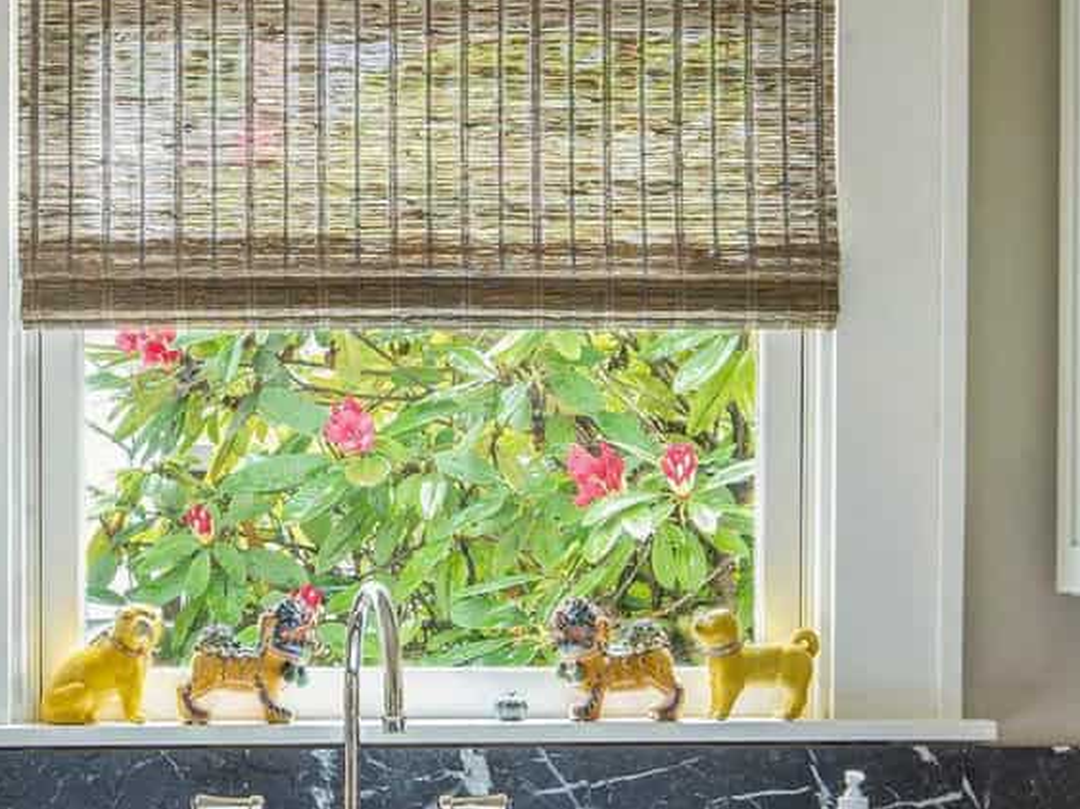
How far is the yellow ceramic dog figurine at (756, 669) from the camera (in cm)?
248.2
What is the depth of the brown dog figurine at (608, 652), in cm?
248.4
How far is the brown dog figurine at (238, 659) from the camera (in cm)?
249.2
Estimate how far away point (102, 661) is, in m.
2.479
